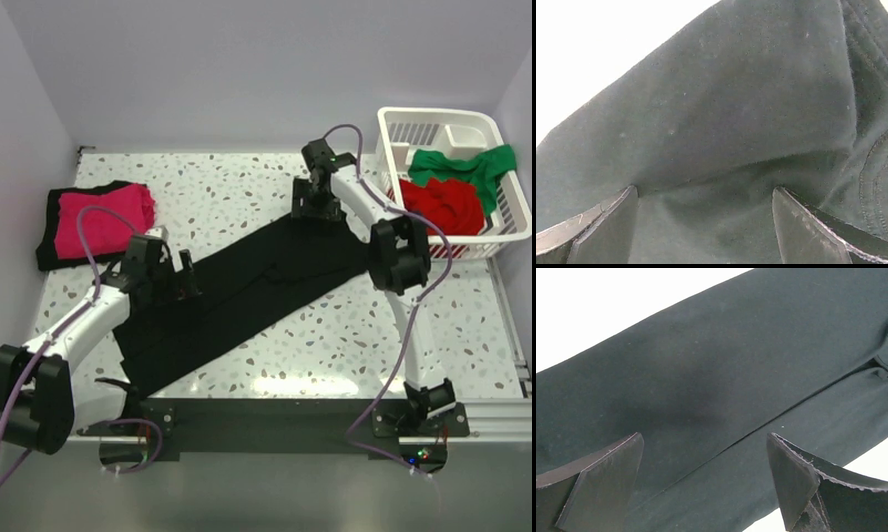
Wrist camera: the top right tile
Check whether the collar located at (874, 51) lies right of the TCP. yes
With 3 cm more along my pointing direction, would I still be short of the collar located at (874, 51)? no
